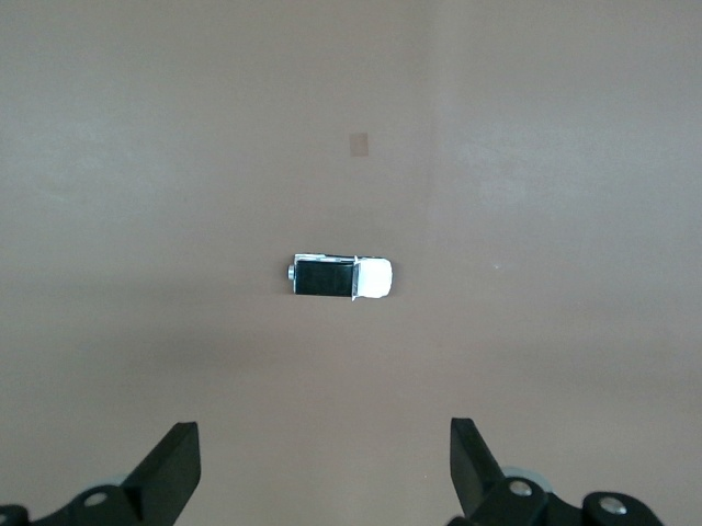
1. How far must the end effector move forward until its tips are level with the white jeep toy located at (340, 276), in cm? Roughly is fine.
approximately 36 cm
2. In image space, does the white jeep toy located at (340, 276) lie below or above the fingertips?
above
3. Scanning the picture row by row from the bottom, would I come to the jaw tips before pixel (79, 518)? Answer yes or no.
no
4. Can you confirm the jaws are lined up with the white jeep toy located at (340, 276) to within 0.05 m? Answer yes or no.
yes
